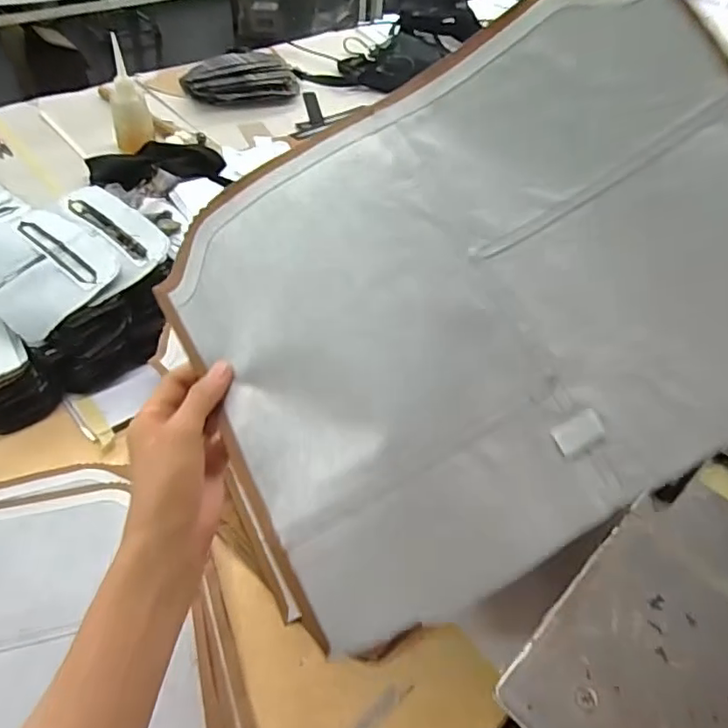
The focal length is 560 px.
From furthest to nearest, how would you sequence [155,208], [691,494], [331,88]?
[331,88], [155,208], [691,494]

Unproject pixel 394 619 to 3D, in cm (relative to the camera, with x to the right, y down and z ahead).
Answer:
(1.8, 15.4, 33.8)

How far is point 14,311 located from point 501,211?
524 millimetres

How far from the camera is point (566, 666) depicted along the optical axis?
35.6 cm

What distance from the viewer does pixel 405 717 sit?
44.2 centimetres

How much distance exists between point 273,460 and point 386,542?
87mm

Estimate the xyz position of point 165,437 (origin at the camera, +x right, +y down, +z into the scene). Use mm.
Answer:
(-120, 44, 339)

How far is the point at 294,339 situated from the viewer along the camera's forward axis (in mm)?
365

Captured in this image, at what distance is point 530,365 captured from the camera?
0.37 metres

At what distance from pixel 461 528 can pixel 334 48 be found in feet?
4.46

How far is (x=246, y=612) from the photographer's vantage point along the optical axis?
1.584 ft

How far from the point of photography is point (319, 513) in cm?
34.3

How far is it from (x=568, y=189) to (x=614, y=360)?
0.394ft

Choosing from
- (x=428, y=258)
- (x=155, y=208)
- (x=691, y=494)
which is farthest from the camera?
(x=155, y=208)

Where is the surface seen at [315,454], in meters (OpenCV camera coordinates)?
(-0.030, 0.057, 0.352)

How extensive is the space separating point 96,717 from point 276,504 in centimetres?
13.7

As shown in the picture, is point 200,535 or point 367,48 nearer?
point 200,535

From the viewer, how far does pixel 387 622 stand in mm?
338

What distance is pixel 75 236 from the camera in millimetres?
666

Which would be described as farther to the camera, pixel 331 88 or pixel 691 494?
pixel 331 88

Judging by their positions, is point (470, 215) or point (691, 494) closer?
point (470, 215)

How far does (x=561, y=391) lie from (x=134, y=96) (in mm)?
913

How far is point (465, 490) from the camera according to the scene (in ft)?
1.16
